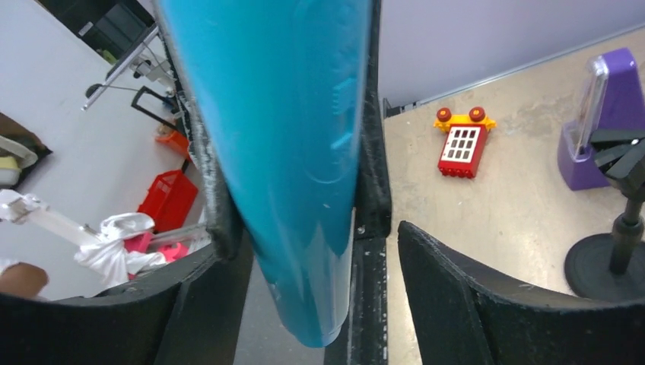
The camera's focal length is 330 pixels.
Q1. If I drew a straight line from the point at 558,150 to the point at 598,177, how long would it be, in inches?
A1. 3.3 inches

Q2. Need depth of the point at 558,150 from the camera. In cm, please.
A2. 54.2 centimetres

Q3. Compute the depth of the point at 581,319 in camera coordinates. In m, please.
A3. 0.042 metres

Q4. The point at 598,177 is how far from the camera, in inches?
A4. 18.7 inches

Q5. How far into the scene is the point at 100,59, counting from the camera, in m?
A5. 2.264 metres

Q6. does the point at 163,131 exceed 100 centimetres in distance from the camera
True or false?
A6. true

